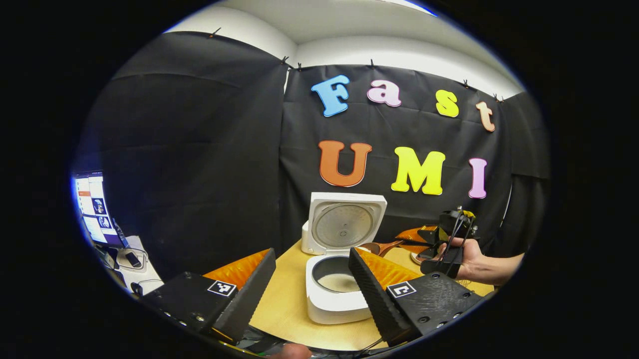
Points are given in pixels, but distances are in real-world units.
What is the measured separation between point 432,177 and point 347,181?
1.724 ft

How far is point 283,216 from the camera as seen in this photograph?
3.380 feet

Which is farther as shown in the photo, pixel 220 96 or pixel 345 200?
pixel 220 96

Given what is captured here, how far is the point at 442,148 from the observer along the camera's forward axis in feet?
2.388

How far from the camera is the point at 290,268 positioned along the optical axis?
534mm

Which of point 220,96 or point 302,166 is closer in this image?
point 220,96

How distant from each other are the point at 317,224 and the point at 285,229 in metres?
0.662

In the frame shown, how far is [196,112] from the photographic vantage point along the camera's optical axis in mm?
484

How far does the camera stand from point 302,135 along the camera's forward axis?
96.3 cm

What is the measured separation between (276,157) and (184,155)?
568 mm

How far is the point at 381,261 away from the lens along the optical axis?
0.112m

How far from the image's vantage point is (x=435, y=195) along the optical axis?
29.96 inches

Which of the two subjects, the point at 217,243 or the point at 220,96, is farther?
the point at 217,243

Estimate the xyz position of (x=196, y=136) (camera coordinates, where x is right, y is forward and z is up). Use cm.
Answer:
(-53.3, 52.1, 22.9)

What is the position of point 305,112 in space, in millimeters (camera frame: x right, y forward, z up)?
(-81, 955, 527)

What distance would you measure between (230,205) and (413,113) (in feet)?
3.939

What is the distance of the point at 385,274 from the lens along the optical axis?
89 mm

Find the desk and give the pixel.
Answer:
[284,309]
